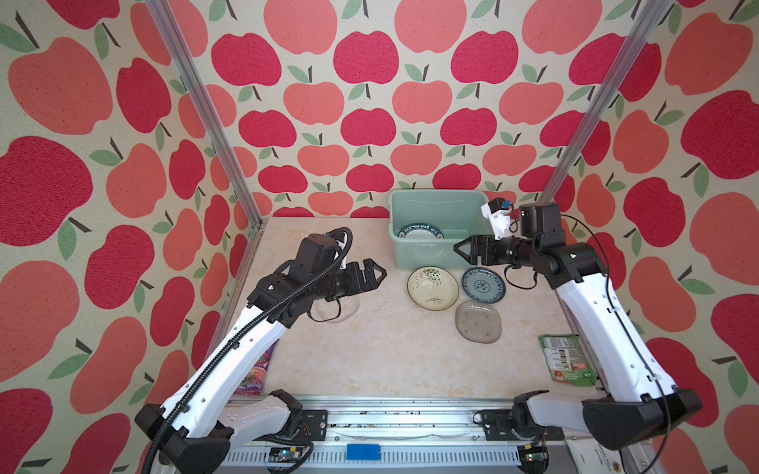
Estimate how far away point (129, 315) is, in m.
0.639
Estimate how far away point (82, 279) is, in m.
0.537
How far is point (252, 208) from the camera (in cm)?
120.3
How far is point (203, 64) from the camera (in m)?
0.816
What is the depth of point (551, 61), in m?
0.824
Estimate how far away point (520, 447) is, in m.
0.729
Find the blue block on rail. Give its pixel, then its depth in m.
(369, 451), 0.724 m
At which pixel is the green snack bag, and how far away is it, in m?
(570, 353), 0.858 m
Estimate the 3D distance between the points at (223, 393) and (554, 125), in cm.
115.1
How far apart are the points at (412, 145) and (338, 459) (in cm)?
96.2
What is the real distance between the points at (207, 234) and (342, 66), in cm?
65.5
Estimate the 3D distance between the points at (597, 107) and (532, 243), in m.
0.633
